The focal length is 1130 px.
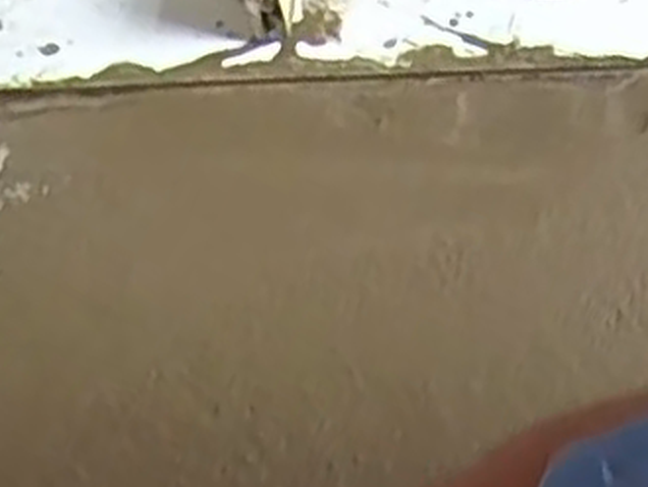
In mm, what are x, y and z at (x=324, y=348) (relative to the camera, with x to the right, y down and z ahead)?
(1, 51, 557)

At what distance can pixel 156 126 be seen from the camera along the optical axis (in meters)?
0.642

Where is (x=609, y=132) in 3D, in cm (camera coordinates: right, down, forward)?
(15.5, -6.0, 60.0)

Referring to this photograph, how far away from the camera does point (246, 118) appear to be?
63.6 centimetres

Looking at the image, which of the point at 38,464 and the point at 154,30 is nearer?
the point at 38,464

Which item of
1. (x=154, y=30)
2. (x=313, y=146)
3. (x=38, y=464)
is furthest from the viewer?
(x=154, y=30)

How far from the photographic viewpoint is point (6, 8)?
710 millimetres

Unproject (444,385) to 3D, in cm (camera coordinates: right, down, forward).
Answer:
(5.7, 6.7, 53.3)

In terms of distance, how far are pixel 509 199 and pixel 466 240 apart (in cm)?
3.5

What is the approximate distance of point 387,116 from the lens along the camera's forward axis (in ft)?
2.049

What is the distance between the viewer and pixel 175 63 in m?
0.666

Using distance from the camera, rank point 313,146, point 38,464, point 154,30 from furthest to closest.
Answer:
point 154,30 > point 313,146 > point 38,464

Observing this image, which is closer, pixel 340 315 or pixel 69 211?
pixel 340 315

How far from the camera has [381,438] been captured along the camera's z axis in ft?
1.734

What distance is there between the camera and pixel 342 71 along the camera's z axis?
64.5 cm

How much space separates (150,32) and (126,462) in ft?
0.889

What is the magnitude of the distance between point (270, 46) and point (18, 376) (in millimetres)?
230

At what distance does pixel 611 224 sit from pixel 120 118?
0.283 m

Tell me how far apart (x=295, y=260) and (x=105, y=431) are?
124mm

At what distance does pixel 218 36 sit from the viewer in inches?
26.47

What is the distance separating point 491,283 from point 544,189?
0.064 meters

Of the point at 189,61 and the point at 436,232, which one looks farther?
the point at 189,61

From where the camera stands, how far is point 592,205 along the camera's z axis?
0.575 metres
